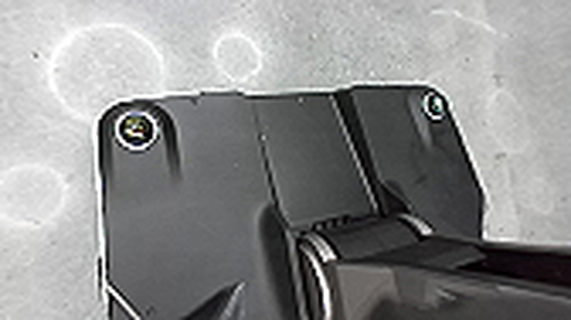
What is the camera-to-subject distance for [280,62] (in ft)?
2.829

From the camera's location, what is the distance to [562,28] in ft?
4.351

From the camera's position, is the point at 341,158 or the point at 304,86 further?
the point at 304,86

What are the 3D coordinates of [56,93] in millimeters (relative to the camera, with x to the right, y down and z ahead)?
(-497, -144, 668)

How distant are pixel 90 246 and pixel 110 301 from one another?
13.17 inches

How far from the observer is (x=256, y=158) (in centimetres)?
46.6

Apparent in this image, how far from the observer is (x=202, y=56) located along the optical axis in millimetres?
789

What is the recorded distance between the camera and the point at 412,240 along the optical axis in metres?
0.397

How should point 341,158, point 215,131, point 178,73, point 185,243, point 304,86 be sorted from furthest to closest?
point 304,86
point 178,73
point 341,158
point 215,131
point 185,243

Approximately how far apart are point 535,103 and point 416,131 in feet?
3.119

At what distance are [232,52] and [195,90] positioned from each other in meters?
0.147

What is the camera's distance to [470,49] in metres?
1.127

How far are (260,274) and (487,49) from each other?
1228 mm

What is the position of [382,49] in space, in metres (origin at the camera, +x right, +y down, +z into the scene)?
(0.312, -0.356, 0.992)

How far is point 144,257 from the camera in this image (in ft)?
1.282

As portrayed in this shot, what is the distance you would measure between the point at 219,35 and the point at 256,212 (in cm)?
56.6

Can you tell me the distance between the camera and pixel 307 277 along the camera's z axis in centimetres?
37.5

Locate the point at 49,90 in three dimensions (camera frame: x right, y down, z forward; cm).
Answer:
(-51.0, -15.1, 66.5)

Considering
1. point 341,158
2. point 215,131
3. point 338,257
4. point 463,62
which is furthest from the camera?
point 463,62

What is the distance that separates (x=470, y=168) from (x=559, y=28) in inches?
48.19

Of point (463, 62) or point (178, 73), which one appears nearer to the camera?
point (178, 73)

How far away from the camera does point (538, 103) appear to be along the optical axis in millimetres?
1193

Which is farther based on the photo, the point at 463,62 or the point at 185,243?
the point at 463,62
